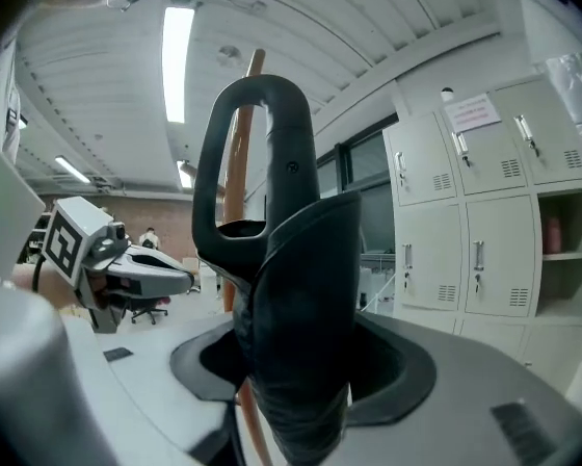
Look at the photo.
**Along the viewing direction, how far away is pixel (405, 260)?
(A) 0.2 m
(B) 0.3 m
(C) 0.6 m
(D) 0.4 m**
C

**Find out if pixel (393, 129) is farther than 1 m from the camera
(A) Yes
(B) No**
B

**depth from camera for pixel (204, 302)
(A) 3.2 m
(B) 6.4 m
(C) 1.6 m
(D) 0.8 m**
A

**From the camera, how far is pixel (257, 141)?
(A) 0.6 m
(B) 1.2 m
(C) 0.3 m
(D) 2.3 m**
D

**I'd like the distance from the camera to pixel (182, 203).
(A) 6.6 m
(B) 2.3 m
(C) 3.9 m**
C

